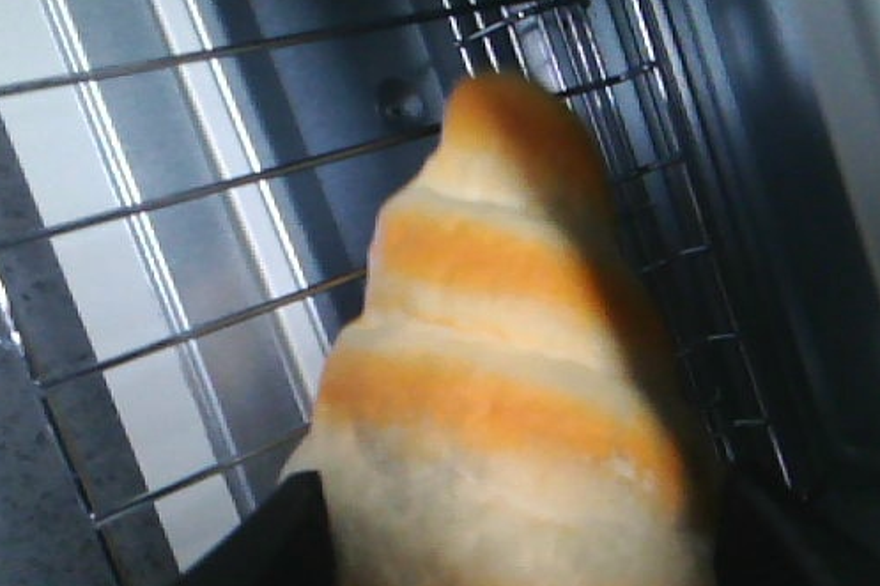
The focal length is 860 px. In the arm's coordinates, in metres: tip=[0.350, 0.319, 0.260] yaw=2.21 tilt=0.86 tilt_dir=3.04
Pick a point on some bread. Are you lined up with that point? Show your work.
Bread: at (496, 422)
Spot straight below the gripper: (541, 532)
Gap right in the picture ≈ -0.015 m
Gap up in the picture ≈ 0.013 m
Picture right, in the arm's axes = (cos(yaw), sin(yaw)) = (cos(2.21), sin(2.21)) = (-0.597, 0.803)
Picture up, in the arm's axes = (-sin(yaw), cos(yaw)) = (-0.803, -0.597)
Move = gap right × picture right + gap up × picture up = -0.015 × (-0.597, 0.803) + 0.013 × (-0.803, -0.597) = (-0.001, -0.020) m
New position = tip + move = (0.350, 0.319) + (-0.001, -0.020) = (0.349, 0.299) m
Distance to move = √((-0.001)² + (-0.020)²) = 0.02002 m
Lined up (within 0.02 m)? 0.02002 ≥ 0.02, so no
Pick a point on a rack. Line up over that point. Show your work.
Rack: at (195, 192)
Spot straight below the gripper: (541, 532)
Gap right in the picture ≈ -0.019 m
Gap up in the picture ≈ 0.075 m
Picture right, in the arm's axes = (cos(yaw), sin(yaw)) = (cos(2.21), sin(2.21)) = (-0.597, 0.803)
Picture up, in the arm's axes = (-sin(yaw), cos(yaw)) = (-0.803, -0.597)
Move = gap right × picture right + gap up × picture up = -0.019 × (-0.597, 0.803) + 0.075 × (-0.803, -0.597) = (-0.049, -0.060) m
New position = tip + move = (0.350, 0.319) + (-0.049, -0.060) = (0.301, 0.259) m
Distance to move = √((-0.049)² + (-0.060)²) = 0.077 m
Lined up already (within 0.02 m)? 0.077 ≥ 0.02, so no
